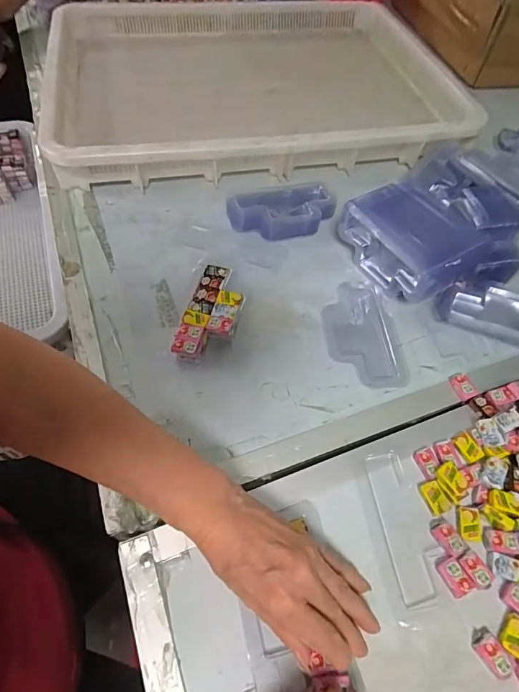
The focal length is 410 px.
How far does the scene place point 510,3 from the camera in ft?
2.335

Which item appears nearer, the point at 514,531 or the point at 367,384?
the point at 514,531

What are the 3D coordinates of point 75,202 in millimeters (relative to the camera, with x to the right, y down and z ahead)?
(-245, -190, 550)

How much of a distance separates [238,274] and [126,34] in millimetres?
595

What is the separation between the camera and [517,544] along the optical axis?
0.330 m

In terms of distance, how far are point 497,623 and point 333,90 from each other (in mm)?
764

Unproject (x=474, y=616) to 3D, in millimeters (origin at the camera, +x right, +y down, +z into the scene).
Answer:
(164, 206, 305)

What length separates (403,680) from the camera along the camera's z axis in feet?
0.930

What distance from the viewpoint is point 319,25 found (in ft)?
2.757

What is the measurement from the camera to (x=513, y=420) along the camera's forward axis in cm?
38.3

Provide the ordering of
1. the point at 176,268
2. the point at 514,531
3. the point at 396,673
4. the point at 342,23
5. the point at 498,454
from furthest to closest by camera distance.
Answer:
the point at 342,23
the point at 176,268
the point at 498,454
the point at 514,531
the point at 396,673

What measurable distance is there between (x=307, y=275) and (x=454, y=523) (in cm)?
29.9

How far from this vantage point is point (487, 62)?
77.9cm

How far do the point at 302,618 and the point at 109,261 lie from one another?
16.64 inches

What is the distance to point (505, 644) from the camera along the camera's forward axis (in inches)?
11.50

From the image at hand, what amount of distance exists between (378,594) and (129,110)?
2.372 feet

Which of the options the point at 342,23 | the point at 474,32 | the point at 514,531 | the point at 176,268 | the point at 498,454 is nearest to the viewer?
the point at 514,531

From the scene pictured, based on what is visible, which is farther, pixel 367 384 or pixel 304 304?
pixel 304 304

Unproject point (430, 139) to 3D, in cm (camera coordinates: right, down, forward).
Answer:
(24.3, -29.4, 58.9)

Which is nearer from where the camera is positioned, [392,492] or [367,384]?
[392,492]

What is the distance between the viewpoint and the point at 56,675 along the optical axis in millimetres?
287

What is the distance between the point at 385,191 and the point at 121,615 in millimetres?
916

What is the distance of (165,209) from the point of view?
0.558 meters
